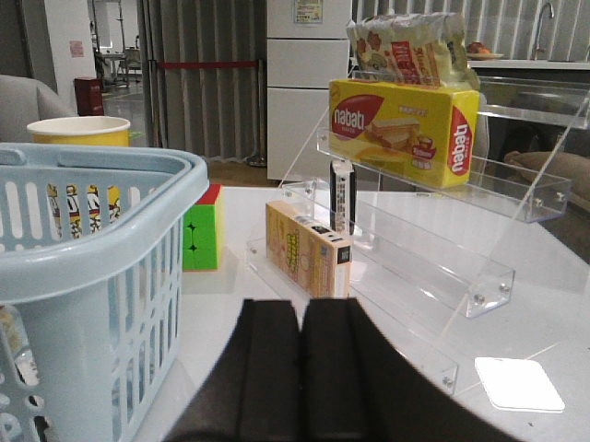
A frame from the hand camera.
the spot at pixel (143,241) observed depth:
0.245 m.
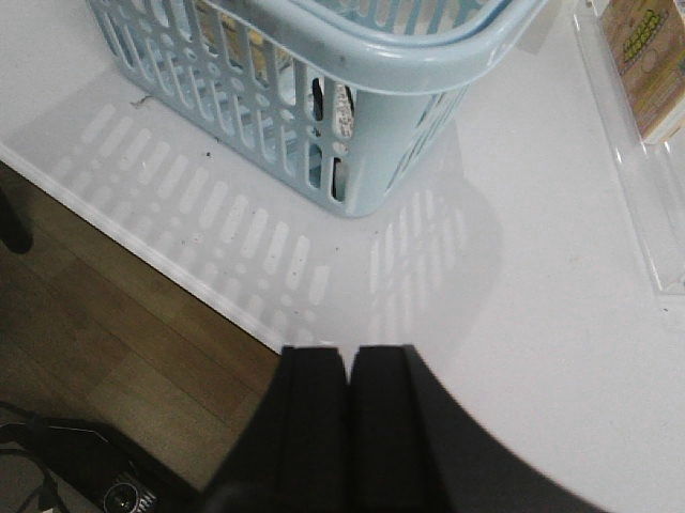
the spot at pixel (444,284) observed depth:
0.379 m.
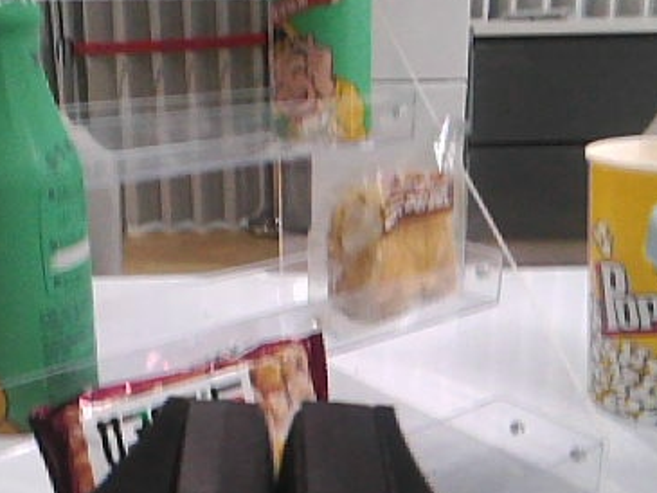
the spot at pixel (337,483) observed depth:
0.093 m.
